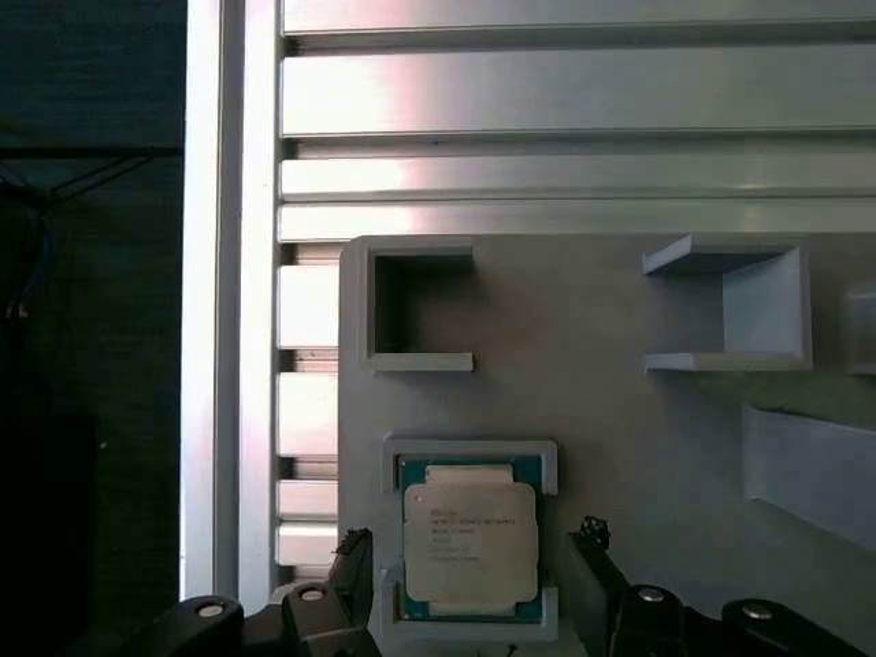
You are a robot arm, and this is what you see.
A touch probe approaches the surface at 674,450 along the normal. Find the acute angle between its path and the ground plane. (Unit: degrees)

90

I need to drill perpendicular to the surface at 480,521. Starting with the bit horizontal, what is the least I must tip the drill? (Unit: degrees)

87

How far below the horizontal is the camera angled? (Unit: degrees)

86

